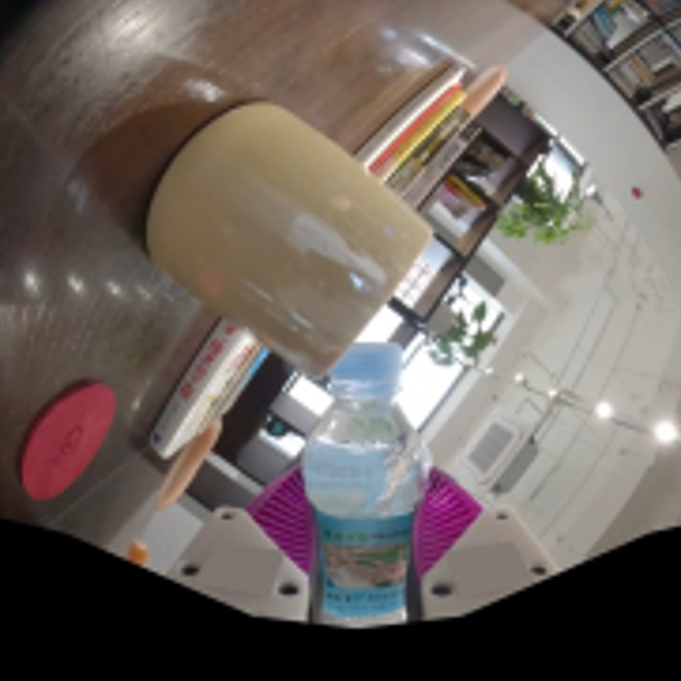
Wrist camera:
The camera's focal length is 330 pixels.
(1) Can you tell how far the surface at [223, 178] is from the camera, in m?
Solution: 0.087
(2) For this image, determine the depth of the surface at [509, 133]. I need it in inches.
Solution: 65.7
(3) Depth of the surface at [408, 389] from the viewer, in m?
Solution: 6.376
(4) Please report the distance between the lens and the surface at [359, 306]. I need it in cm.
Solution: 9.5
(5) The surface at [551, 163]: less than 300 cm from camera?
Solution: no
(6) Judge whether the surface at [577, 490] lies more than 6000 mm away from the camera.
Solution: no
